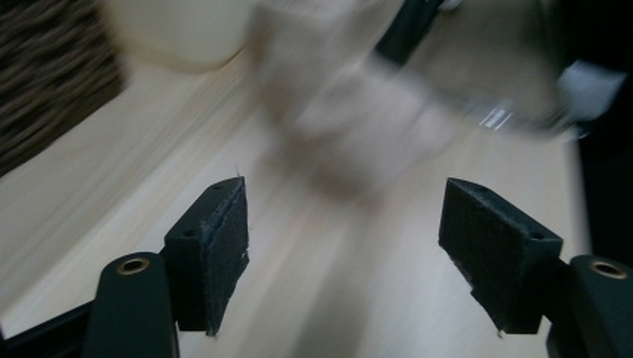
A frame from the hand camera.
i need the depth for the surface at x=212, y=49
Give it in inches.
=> 7.5 inches.
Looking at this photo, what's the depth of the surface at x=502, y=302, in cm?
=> 7.1 centimeters.
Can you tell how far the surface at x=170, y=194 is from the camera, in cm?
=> 14.8 centimeters.
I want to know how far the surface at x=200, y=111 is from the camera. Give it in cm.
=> 18.0 centimeters.
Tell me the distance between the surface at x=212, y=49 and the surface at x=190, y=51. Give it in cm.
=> 1.3 centimeters.
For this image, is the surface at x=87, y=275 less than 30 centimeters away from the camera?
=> Yep.
